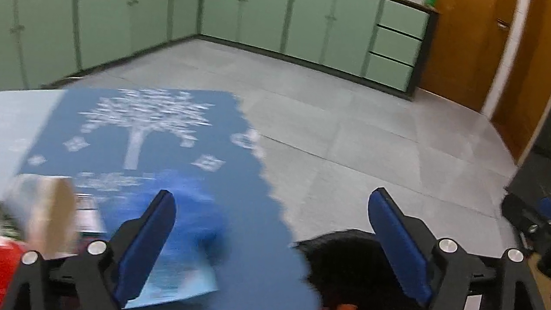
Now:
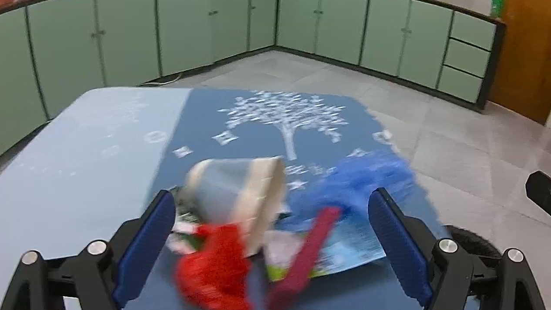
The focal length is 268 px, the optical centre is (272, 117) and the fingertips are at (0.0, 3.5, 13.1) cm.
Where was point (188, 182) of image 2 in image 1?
[8, 197]
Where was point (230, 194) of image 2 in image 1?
[27, 213]
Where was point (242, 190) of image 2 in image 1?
[32, 211]
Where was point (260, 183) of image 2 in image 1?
[43, 204]
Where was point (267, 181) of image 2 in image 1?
[49, 203]
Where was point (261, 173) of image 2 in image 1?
[46, 192]
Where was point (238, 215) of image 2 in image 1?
[30, 236]
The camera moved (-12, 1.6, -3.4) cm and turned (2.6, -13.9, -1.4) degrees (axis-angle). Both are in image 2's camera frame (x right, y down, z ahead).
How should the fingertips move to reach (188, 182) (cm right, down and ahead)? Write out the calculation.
Same point in image 1: (8, 197)
Lens distortion: too large to triangulate
Estimated depth ≈ 22.3 cm
Right of the camera ≈ -7.3 cm
Down from the camera ≈ 5.7 cm
From the fingertips = (right, down, depth) − fingertips = (-7.3, 5.7, 22.3) − (0.0, 3.5, 13.1) = (-7.3, 2.2, 9.2) cm
Between the fingers? no
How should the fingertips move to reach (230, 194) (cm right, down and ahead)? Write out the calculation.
Same point in image 1: (27, 213)
Lens distortion: too large to triangulate
Estimated depth ≈ 20.4 cm
Right of the camera ≈ -3.3 cm
Down from the camera ≈ 6.1 cm
From the fingertips = (right, down, depth) − fingertips = (-3.3, 6.1, 20.4) − (0.0, 3.5, 13.1) = (-3.3, 2.6, 7.3) cm
Between the fingers? no
